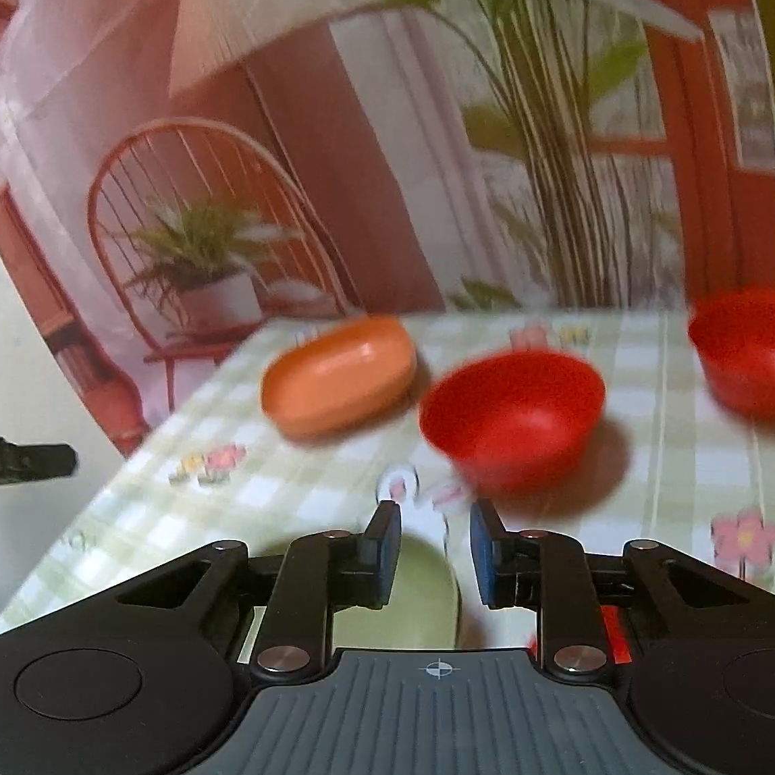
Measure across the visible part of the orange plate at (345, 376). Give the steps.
True size ≈ 14.7 cm
Edge pixels: (266, 415), (413, 342)
Size in the image = sqrt((413 - 266)^2 + (415 - 342)^2) = 164 px
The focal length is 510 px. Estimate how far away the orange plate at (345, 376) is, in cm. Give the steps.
Distance = focal length * true size / size in the image = 510 * 14.7 / 164 = 45.7 cm
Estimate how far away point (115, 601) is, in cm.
6.2
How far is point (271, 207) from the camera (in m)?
0.561
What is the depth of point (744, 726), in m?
0.039
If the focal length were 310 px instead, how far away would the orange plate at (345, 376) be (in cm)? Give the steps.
Distance = focal length * true size / size in the image = 310 * 14.7 / 164 = 27.8 cm
